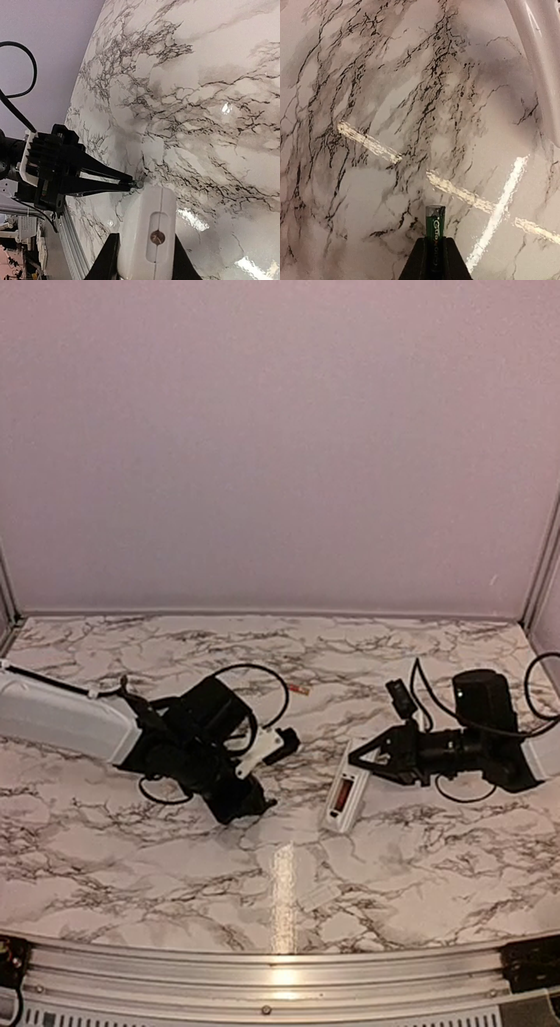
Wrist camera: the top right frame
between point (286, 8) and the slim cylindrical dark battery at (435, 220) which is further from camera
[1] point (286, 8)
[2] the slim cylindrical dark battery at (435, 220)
[1]
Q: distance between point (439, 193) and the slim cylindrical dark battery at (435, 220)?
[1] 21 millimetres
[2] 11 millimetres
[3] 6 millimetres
[1]
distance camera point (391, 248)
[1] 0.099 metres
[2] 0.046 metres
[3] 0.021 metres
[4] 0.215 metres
[1]
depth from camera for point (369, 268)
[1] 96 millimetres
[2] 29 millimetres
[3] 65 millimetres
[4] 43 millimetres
[1]
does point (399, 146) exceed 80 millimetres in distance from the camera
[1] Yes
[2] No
[1]
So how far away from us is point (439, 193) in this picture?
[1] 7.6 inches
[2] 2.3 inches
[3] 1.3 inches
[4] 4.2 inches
[4]
